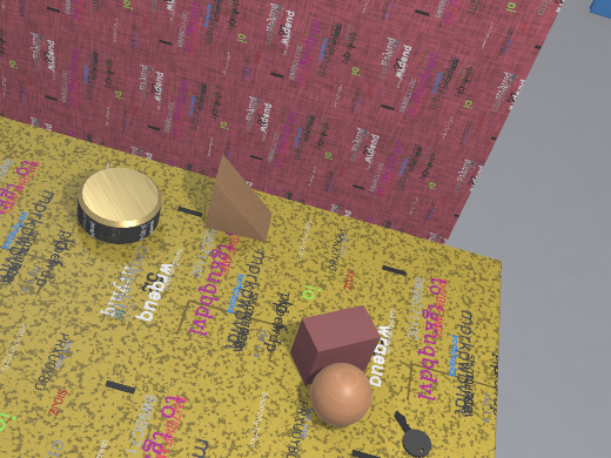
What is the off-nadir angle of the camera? 44°.
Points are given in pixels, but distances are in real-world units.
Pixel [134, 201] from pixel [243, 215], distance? 0.114 metres.
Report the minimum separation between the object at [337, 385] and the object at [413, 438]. 0.036 metres.
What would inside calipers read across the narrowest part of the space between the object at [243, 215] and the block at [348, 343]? 0.139 metres.
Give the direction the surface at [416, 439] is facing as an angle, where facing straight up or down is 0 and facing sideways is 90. 0°.
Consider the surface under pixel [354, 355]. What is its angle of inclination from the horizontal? 90°.
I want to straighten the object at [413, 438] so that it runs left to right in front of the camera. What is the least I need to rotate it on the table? 41°.
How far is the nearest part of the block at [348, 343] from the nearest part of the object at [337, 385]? 0.004 metres.
